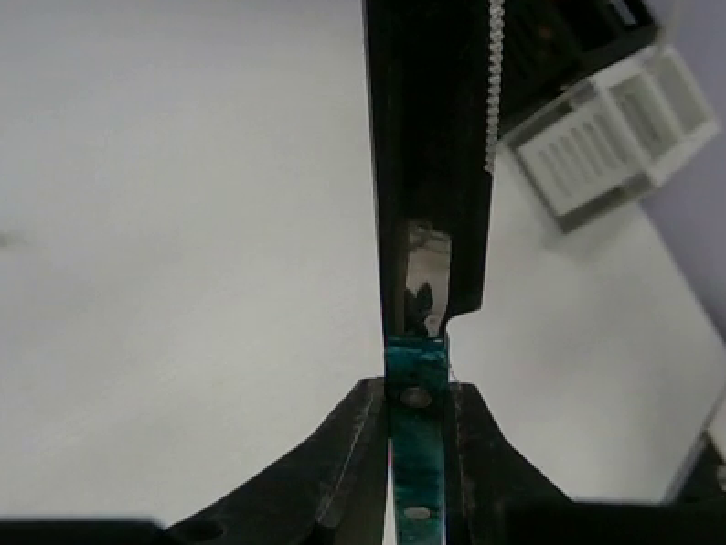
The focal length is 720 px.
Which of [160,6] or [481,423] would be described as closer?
[481,423]

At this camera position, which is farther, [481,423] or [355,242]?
[355,242]

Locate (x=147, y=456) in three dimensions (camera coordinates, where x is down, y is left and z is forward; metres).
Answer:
(0.099, 0.116, 0.393)

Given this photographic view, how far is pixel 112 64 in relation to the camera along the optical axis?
0.480 m

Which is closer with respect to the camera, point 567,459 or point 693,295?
point 567,459

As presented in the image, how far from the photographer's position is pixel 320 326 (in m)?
0.491

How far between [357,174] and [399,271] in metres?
0.460

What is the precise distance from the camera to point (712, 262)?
0.830 m

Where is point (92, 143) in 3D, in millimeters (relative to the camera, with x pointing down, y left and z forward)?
(-76, 160, 450)

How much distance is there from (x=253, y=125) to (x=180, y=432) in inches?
9.01

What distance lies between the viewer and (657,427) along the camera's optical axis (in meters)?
0.666

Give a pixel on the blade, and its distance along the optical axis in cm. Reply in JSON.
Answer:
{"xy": [428, 68], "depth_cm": 9.0}

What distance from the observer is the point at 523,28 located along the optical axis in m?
0.605

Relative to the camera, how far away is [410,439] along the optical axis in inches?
5.41

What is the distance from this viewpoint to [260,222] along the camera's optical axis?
496mm

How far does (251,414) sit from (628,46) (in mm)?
468

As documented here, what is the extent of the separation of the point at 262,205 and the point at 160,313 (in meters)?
0.112

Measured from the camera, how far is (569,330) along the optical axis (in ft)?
2.110

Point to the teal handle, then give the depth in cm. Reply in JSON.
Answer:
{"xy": [416, 480], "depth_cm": 14.4}
